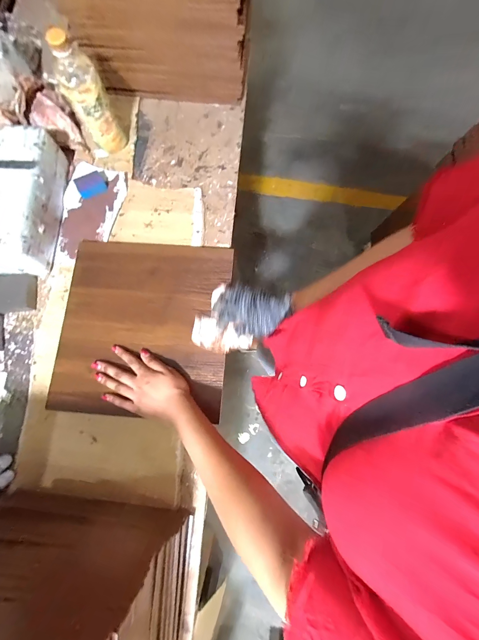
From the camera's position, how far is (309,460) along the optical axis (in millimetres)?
328

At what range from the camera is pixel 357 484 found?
188 millimetres

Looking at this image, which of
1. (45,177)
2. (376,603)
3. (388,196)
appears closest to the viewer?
(376,603)

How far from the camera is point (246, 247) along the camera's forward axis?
60.33 inches

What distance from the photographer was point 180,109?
0.645m

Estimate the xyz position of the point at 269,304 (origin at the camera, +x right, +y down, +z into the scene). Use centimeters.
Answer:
(5.1, -2.6, 45.0)

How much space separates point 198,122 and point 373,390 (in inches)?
28.07

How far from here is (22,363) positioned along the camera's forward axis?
1.724 ft

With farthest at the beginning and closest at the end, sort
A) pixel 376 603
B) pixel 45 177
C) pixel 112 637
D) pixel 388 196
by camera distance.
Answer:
pixel 388 196
pixel 45 177
pixel 112 637
pixel 376 603

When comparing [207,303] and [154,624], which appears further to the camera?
[207,303]

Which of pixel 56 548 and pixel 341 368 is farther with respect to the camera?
pixel 56 548

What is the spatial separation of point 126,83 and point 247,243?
0.984m

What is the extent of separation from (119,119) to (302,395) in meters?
0.725

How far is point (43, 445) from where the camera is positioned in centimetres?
49.1

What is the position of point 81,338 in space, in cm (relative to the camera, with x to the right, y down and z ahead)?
(-30.5, 3.5, 51.6)

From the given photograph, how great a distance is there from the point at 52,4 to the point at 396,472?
0.843 meters

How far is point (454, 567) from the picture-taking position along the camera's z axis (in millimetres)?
133

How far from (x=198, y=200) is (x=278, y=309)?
31.2 centimetres

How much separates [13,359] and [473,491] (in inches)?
27.15

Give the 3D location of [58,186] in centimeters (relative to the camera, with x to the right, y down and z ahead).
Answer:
(-38.2, -28.1, 56.5)

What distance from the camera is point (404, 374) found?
0.621ft

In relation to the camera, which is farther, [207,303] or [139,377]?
[207,303]

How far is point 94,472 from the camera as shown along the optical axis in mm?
477
